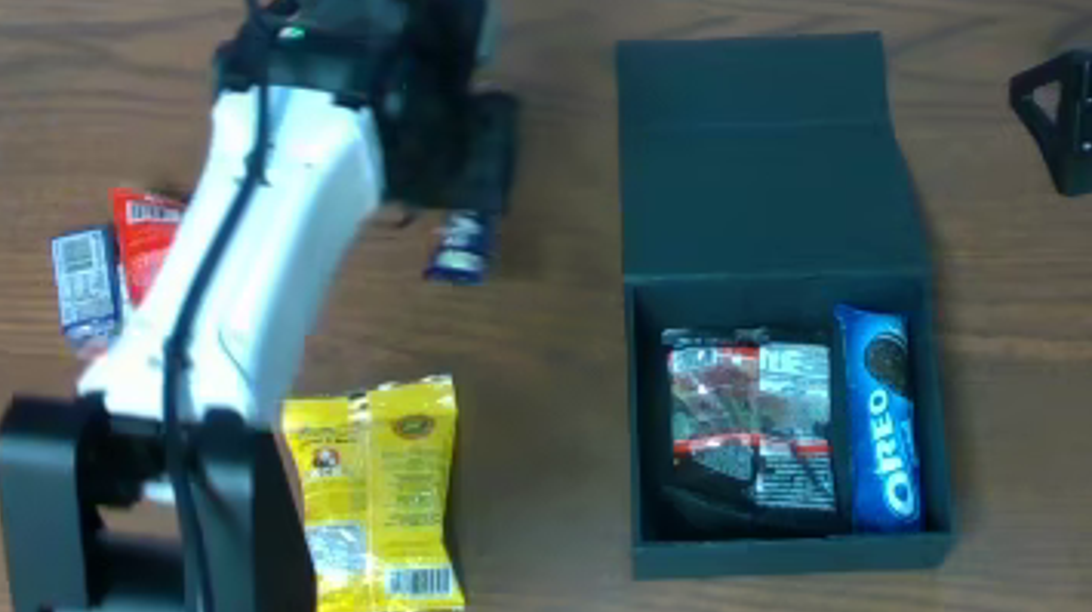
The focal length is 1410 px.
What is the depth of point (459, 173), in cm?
79.4
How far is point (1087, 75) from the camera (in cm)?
61.3
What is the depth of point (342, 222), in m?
0.603
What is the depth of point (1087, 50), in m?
0.612
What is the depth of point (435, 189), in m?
0.793
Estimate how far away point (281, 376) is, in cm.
55.4
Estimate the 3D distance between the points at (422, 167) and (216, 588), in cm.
31.7
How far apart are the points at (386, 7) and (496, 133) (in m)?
0.130
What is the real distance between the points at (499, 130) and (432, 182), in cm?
5.0
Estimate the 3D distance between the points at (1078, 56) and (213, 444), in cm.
39.5
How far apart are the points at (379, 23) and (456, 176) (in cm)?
13.3
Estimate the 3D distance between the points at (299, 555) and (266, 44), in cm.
23.4
